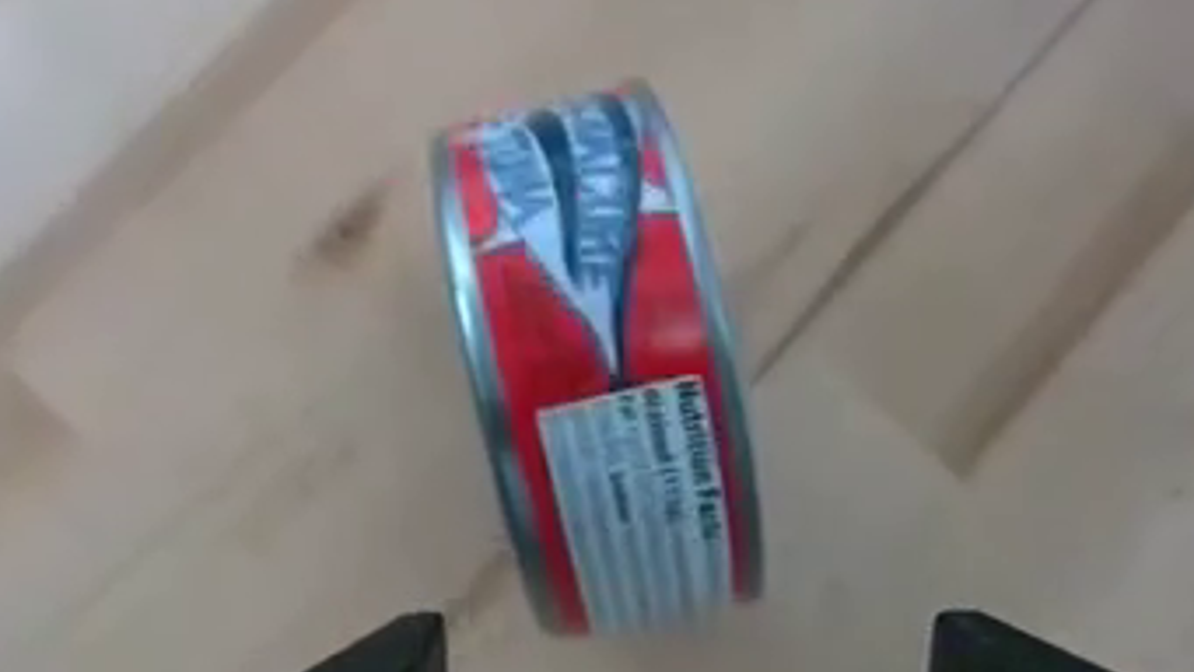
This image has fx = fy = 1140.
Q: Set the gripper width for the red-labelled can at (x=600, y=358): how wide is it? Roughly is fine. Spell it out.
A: Three centimetres.
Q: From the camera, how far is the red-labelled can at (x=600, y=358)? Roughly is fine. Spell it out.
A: Fourteen centimetres.
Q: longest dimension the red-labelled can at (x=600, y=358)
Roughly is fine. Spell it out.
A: Seven centimetres.
